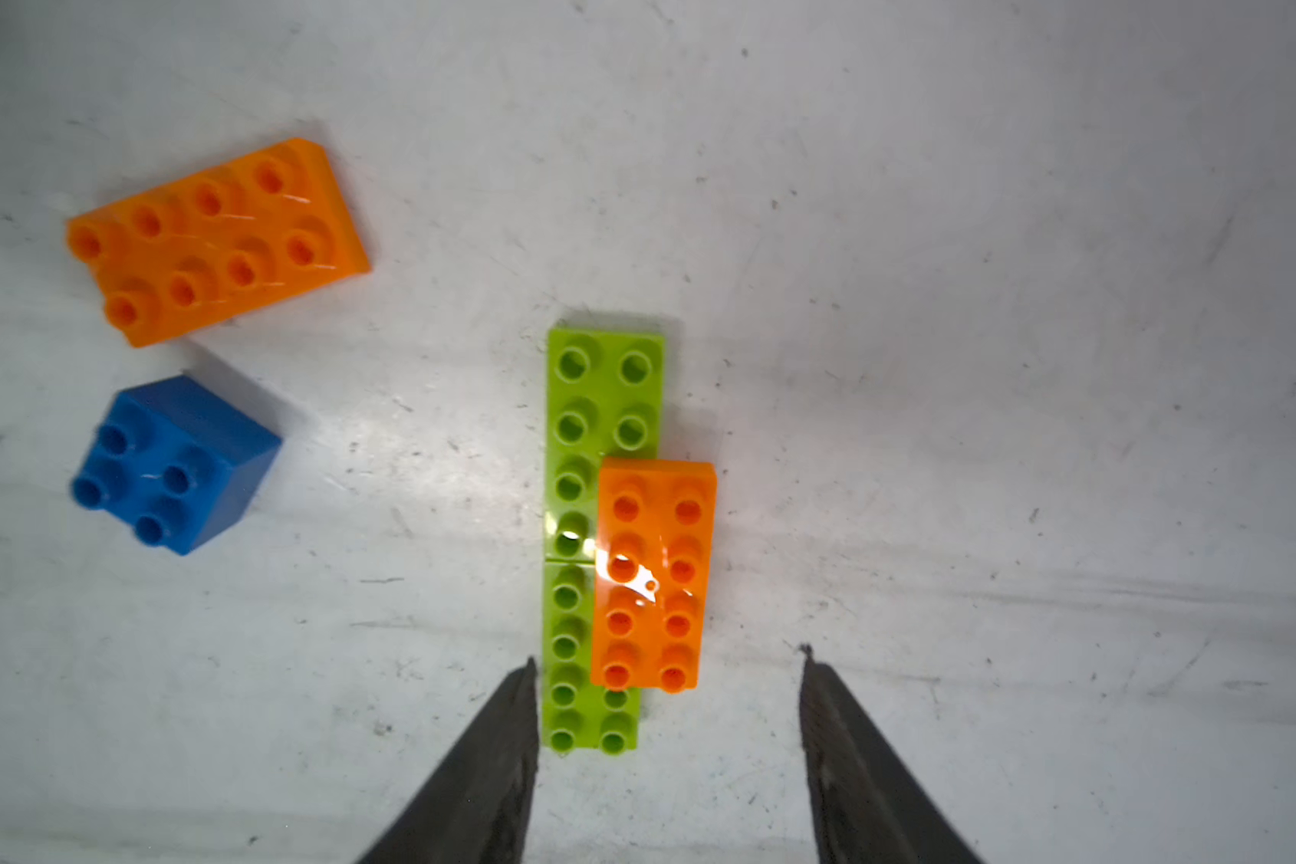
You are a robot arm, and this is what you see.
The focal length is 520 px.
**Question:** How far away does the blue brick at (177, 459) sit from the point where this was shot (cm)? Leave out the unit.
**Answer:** 12.7

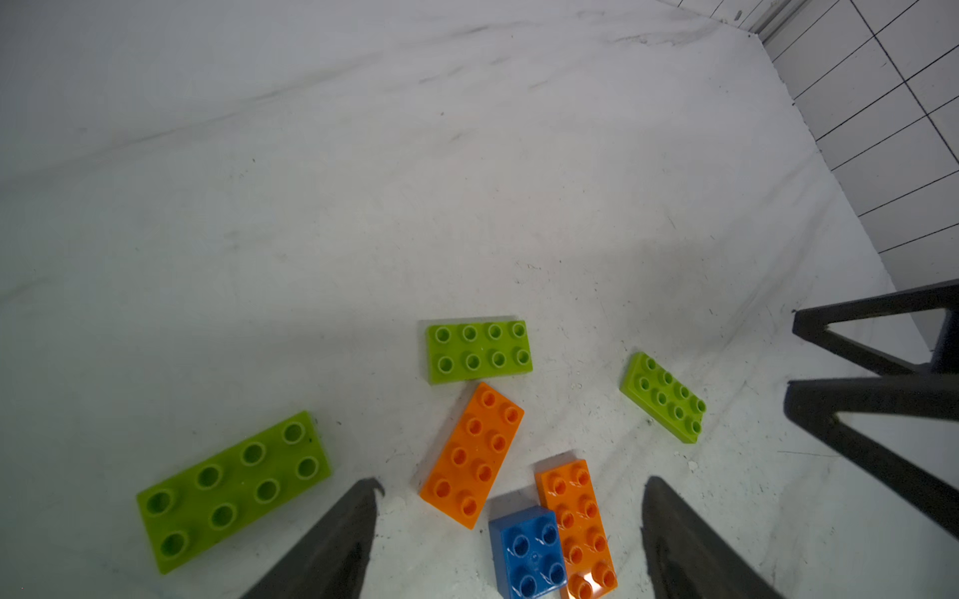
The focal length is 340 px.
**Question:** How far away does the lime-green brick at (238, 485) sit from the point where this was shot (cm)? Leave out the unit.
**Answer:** 14.4

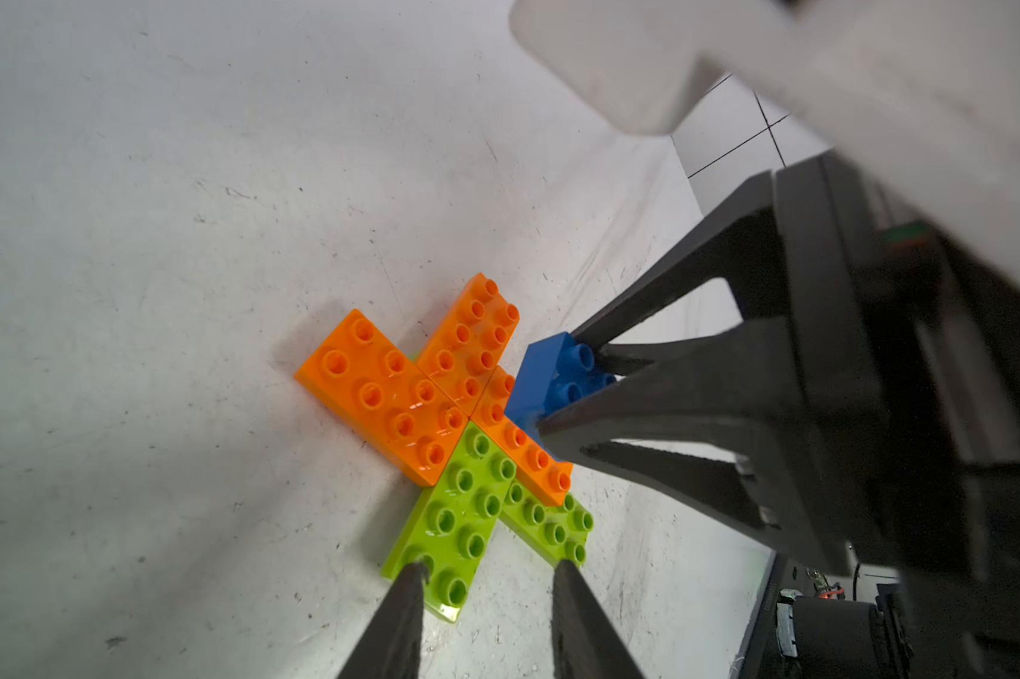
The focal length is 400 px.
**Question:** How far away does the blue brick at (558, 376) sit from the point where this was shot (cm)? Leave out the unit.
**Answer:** 13.7

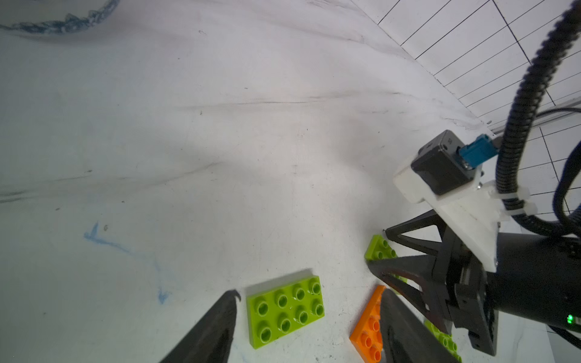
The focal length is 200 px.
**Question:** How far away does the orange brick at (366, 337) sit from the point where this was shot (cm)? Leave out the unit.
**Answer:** 19.2

